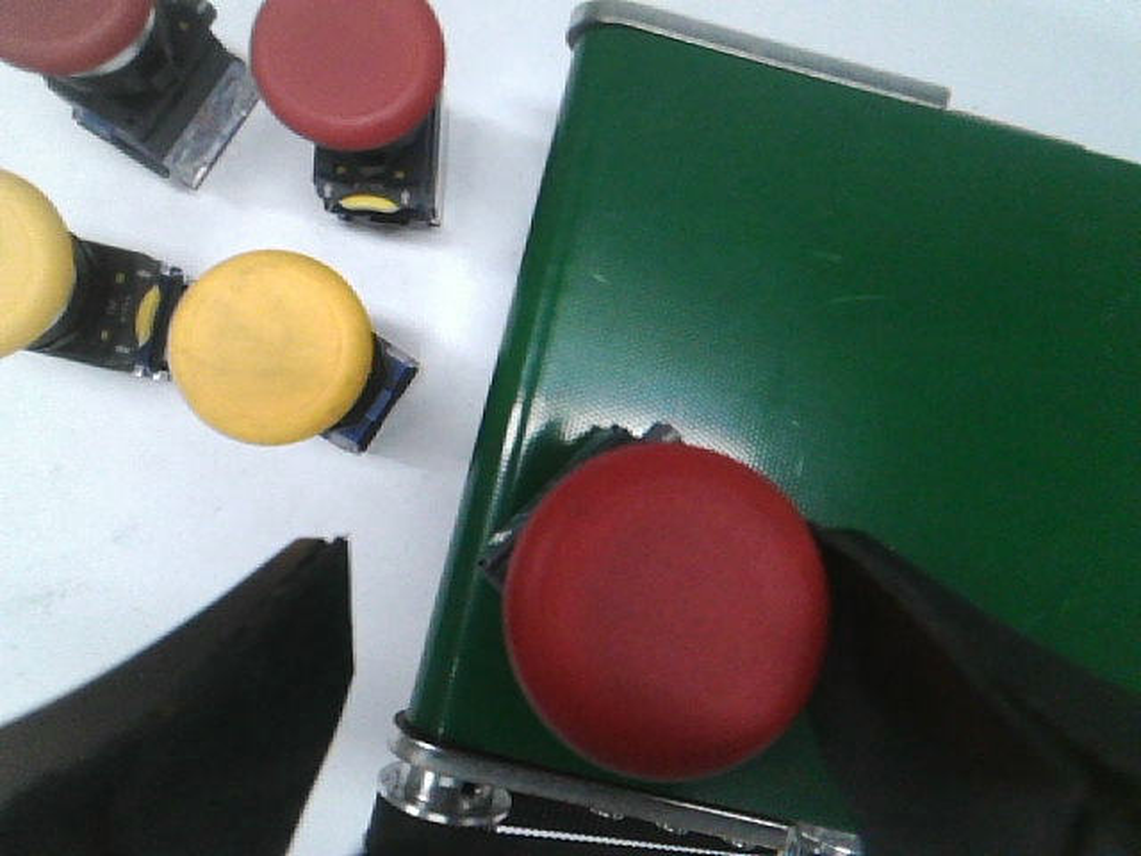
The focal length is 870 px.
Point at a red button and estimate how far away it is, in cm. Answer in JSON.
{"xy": [346, 70], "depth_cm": 17.4}
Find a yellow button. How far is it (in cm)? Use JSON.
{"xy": [271, 334], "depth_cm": 16.9}
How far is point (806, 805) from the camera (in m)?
0.175
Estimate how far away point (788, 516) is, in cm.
10.9
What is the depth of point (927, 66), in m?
0.262
